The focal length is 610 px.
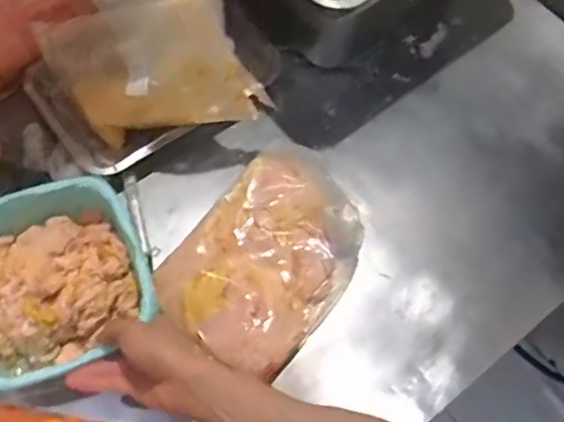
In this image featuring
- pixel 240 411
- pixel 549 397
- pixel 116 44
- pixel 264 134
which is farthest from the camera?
pixel 549 397

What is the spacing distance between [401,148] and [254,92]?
272 mm

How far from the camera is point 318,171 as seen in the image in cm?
76.1

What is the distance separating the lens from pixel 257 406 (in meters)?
0.50

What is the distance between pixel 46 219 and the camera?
67.1 centimetres

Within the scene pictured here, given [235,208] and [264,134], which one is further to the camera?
[264,134]

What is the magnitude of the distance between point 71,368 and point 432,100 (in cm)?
59.9

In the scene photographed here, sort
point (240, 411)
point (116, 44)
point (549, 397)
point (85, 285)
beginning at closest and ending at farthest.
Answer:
point (240, 411), point (85, 285), point (116, 44), point (549, 397)

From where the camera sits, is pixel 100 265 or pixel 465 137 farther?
pixel 465 137

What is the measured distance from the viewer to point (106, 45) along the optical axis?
702 mm

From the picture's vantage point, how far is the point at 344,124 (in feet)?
2.89

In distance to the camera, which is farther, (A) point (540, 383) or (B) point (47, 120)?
(A) point (540, 383)

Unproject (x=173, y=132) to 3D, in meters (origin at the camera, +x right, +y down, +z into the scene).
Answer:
(-0.139, -0.100, 0.787)

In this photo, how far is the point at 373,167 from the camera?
92.2cm

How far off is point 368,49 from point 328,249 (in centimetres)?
31.5

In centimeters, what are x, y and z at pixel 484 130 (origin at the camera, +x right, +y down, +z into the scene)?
(28.1, -11.1, 86.3)

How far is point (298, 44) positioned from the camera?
0.85 meters

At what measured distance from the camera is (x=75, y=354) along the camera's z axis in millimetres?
622

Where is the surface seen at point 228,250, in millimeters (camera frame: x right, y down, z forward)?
(-63, 47, 702)

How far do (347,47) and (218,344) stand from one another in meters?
0.45

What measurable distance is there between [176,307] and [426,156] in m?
0.45

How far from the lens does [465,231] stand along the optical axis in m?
0.92
